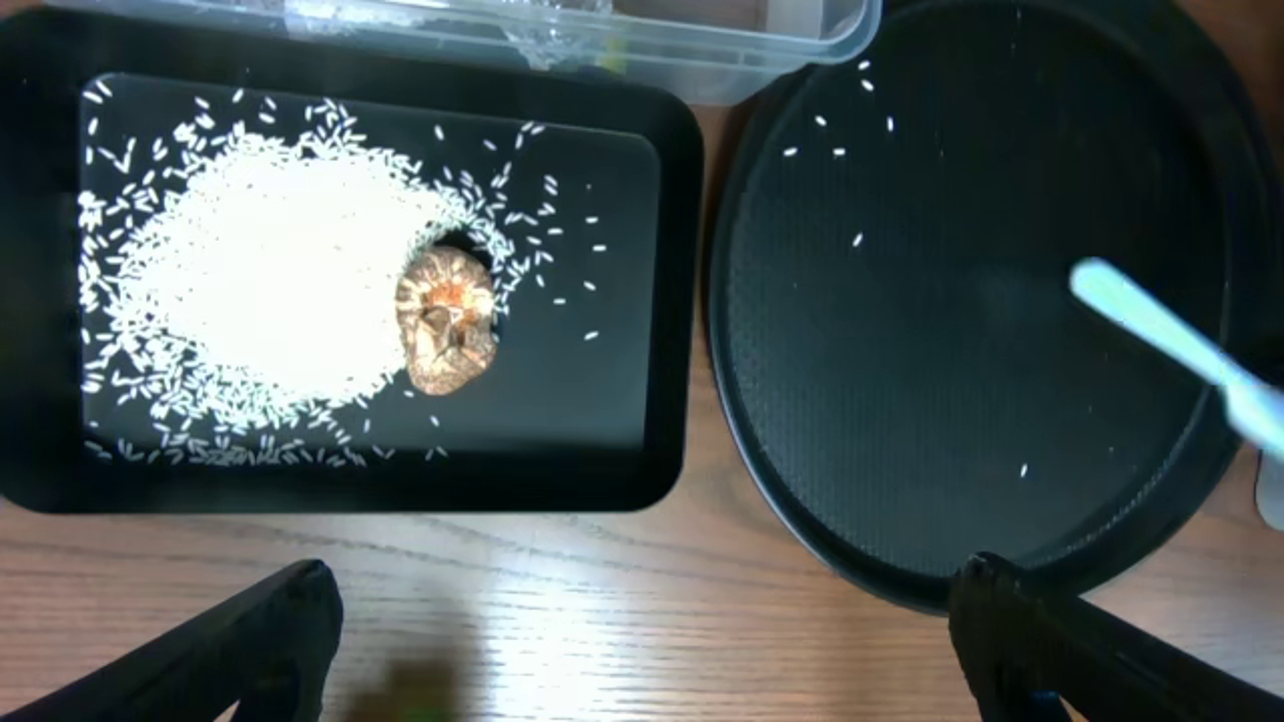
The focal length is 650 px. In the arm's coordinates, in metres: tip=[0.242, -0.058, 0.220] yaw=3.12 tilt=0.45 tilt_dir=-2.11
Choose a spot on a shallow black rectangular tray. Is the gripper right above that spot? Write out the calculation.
Shallow black rectangular tray: at (564, 428)
Going straight down, the gripper lands at: (537, 397)
Gap right in the image ≈ 0.013 m
Gap up in the image ≈ -0.016 m
Image right, in the arm's axes = (cos(yaw), sin(yaw)) = (cos(3.12), sin(3.12)) = (-1.000, 0.022)
Image up, in the arm's axes = (-sin(yaw), cos(yaw)) = (-0.022, -1.000)
Move = gap right × image right + gap up × image up = 0.013 × (-1.000, 0.022) + (-0.016) × (-0.022, -1.000) = (-0.013, 0.016) m
New position = tip + move = (0.242, -0.058) + (-0.013, 0.016) = (0.229, -0.042) m
Length of the move = √((-0.013)² + 0.016²) = 0.021 m
Lined up (within 0.02 m)? 0.021 ≥ 0.02, so no
